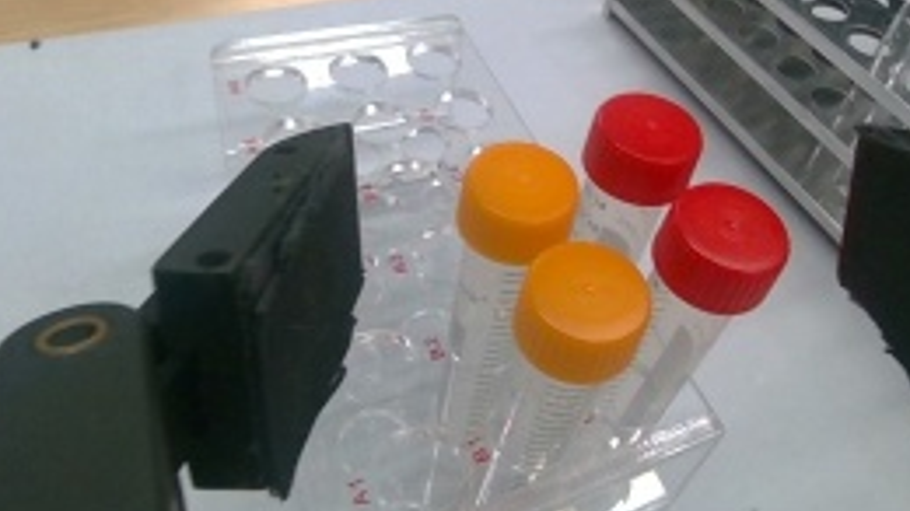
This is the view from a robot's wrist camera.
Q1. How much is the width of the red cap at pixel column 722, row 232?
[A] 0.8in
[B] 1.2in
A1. [A]

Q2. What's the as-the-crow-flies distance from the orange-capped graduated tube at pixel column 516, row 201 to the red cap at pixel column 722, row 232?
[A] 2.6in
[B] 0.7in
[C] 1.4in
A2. [C]

